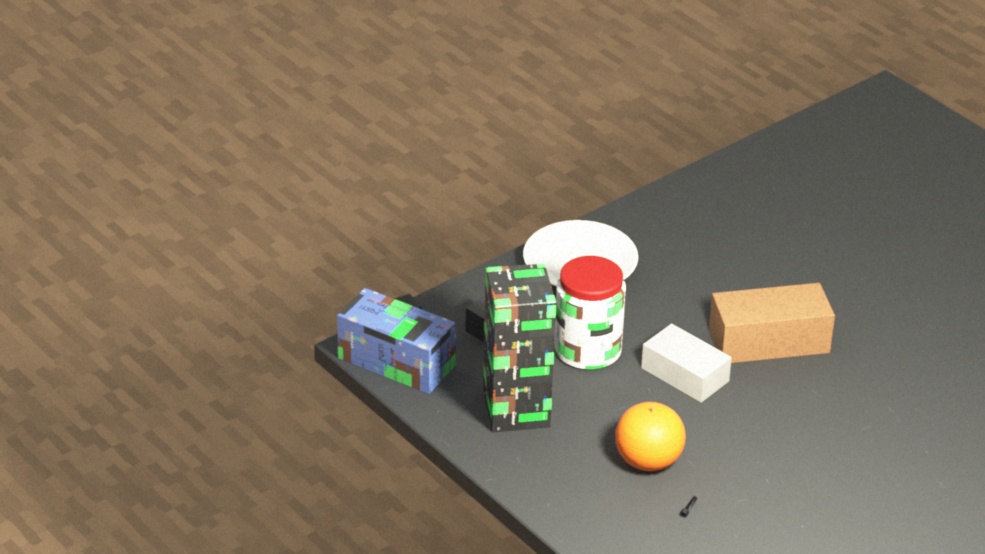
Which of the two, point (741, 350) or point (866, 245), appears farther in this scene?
point (866, 245)

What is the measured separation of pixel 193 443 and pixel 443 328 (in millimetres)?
1083

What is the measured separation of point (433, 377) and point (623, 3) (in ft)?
7.186

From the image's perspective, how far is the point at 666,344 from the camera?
299.5cm

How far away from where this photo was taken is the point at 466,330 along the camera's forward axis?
3070mm

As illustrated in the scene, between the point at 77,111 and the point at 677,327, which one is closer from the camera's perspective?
the point at 677,327

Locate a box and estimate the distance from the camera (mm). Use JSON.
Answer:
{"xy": [518, 346], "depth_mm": 2845}

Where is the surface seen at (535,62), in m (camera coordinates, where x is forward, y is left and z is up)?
(4.843, -0.086, 0.425)

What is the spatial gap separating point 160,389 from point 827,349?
1394 mm

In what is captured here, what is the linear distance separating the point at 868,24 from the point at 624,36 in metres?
0.504

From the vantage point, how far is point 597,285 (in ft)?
9.682

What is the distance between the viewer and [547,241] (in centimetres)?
319.9

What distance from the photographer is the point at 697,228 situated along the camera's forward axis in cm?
325.0

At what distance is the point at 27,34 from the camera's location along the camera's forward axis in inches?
192.58

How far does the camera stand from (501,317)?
9.231 feet

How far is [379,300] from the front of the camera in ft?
9.862

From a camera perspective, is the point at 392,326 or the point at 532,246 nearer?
the point at 392,326

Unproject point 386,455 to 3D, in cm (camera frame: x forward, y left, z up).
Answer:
(392.7, 17.0, -28.7)
